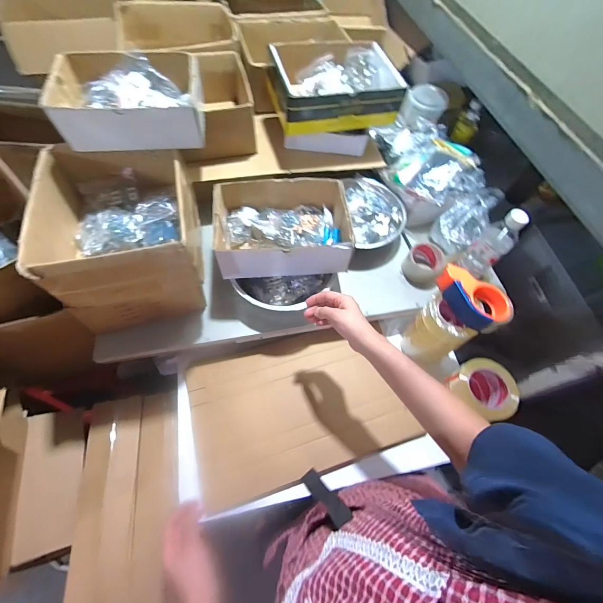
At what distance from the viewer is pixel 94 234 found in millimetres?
622

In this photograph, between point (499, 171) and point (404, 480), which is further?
point (499, 171)

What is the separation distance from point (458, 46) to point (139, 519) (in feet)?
4.781

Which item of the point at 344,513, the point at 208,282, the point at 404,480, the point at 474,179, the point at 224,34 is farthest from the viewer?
the point at 224,34

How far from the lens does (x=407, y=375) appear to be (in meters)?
0.472

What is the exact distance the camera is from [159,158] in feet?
2.292

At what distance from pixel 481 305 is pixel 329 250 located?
1.137ft

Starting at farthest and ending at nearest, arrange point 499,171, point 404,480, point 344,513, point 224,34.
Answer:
point 499,171, point 224,34, point 404,480, point 344,513

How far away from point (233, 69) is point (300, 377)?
84.6 centimetres

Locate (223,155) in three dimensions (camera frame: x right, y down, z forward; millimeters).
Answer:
(-196, -367, 760)

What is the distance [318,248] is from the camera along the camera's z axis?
62.8cm

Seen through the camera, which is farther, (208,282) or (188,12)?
(188,12)

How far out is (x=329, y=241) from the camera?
702 millimetres

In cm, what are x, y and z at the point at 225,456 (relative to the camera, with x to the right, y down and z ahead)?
(-17.0, 34.5, 67.3)

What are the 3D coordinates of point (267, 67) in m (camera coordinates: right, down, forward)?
(-0.086, -0.604, 0.780)

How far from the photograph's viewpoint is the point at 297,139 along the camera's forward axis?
810 millimetres

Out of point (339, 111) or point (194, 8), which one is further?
point (194, 8)

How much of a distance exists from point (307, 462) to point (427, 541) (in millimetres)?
444

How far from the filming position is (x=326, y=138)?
2.678 feet

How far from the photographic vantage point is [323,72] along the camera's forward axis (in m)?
0.804

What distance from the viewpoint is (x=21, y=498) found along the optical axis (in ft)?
2.236

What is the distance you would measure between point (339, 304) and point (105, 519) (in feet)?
2.255

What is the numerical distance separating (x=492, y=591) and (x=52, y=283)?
0.657 m
